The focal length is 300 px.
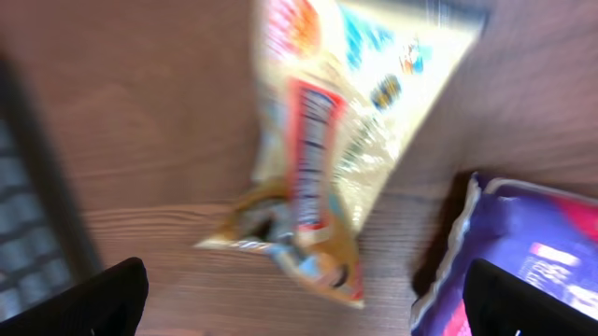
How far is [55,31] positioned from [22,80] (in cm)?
7.6

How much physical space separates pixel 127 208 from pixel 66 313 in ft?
0.949

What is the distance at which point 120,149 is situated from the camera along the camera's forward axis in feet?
0.963

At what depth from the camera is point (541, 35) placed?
0.168 m

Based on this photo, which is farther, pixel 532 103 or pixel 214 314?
pixel 214 314

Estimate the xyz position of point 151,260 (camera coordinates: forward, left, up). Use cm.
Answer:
(33.5, 16.4, -10.2)

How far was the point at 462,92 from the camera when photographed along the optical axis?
0.622ft

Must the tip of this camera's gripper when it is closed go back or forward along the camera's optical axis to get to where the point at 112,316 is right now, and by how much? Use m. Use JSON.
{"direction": "back", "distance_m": 0.019}

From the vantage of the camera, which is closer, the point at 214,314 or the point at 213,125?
the point at 213,125

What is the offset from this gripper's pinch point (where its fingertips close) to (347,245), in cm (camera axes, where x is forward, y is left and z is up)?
(11.0, -3.3, -1.8)

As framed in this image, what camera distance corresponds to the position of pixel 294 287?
0.285 metres

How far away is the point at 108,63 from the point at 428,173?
279mm

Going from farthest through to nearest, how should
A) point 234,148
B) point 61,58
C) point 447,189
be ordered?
point 61,58, point 234,148, point 447,189

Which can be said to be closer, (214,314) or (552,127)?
(552,127)

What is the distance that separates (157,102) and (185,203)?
0.096 meters

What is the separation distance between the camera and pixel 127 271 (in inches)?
3.20

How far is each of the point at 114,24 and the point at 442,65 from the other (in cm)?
25.5

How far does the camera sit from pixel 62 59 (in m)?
0.277

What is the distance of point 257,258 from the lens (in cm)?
28.7

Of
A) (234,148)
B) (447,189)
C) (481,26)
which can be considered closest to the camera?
(481,26)

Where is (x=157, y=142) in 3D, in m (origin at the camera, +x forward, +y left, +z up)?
(0.276, 0.130, 0.024)

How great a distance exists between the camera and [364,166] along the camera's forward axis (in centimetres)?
21.6

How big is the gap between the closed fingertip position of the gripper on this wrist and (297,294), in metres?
0.210

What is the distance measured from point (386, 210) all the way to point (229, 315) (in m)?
0.212

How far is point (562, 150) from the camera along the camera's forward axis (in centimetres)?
18.4

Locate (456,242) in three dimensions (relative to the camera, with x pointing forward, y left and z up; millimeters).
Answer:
(186, -96, -45)

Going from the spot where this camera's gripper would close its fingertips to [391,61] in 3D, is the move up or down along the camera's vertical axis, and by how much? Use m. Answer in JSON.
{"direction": "up", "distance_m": 0.096}
